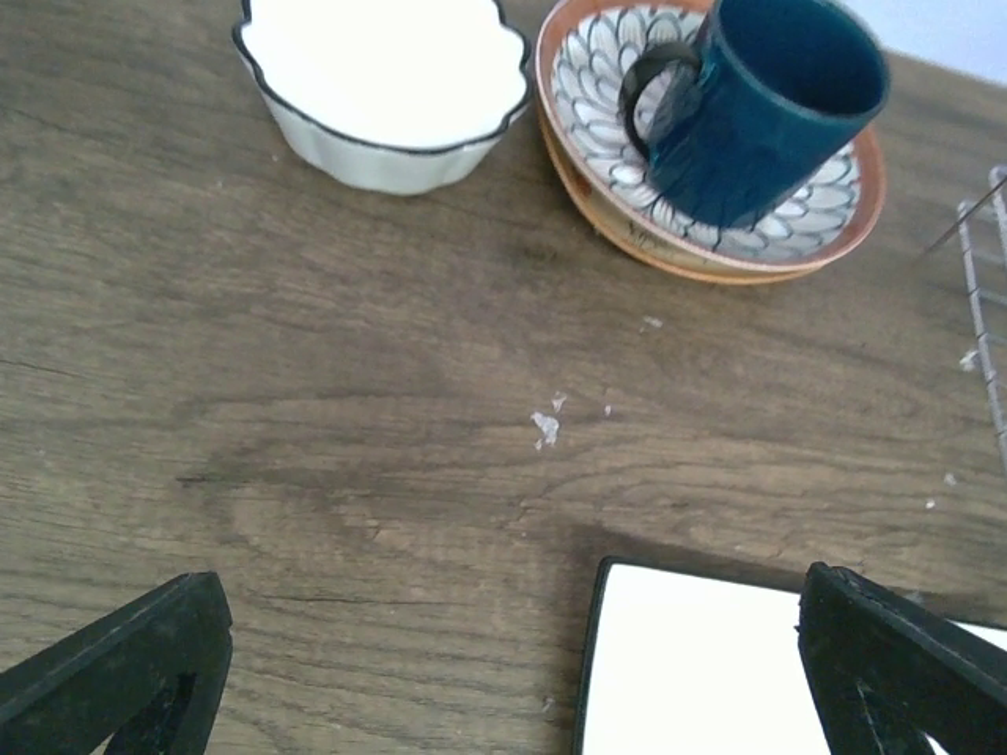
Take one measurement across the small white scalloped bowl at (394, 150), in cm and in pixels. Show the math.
Actual size ≈ 12.3 cm
Edges: (263, 97), (529, 97)
Apparent size = 529 - 263 = 266 px
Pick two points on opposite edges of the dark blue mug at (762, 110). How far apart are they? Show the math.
Actual size ≈ 8.2 cm
Edges: (695, 38), (816, 168)
Apparent size = sqrt((816 - 695)^2 + (168 - 38)^2) = 178 px
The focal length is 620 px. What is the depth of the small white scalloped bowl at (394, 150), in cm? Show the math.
Depth = focal length * actual size / apparent size = 620 * 12.3 / 266 = 28.7 cm
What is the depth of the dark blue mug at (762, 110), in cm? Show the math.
Depth = focal length * actual size / apparent size = 620 * 8.2 / 178 = 28.6 cm
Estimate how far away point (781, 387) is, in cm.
32.6
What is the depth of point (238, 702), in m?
0.211
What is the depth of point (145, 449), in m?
0.236
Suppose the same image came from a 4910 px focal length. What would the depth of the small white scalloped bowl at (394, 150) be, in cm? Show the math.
Depth = focal length * actual size / apparent size = 4910 * 12.3 / 266 = 227.0 cm
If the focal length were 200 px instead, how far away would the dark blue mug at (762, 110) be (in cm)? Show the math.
Depth = focal length * actual size / apparent size = 200 * 8.2 / 178 = 9.2 cm
